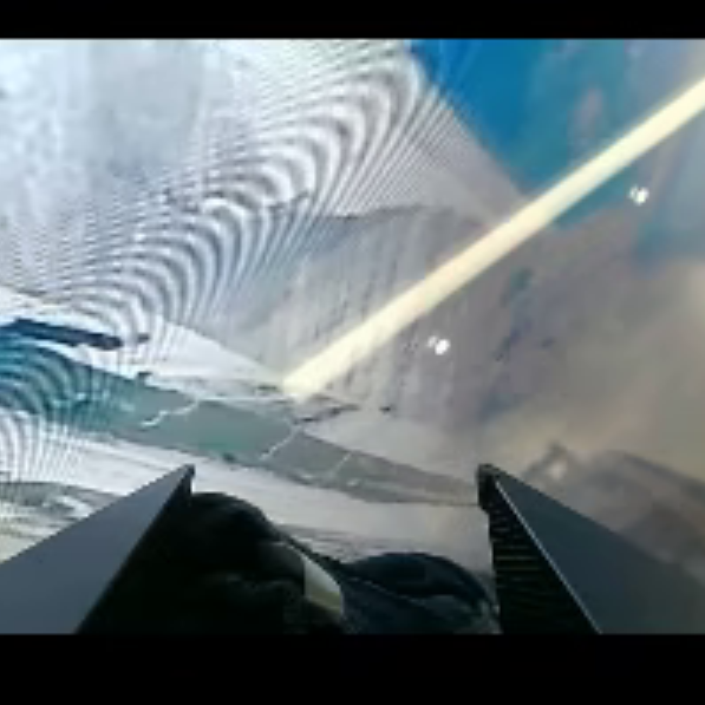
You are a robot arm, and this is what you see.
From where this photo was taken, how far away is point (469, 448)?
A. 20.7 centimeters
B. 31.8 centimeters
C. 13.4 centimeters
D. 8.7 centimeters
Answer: B
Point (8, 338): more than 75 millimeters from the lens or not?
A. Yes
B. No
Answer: A
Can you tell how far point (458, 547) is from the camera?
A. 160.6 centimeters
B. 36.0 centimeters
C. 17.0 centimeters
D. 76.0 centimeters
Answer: B
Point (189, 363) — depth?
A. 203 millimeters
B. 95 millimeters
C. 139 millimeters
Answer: A
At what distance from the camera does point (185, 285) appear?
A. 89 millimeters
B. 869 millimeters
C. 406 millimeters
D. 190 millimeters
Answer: D
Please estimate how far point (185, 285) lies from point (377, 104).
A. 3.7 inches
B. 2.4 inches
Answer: B
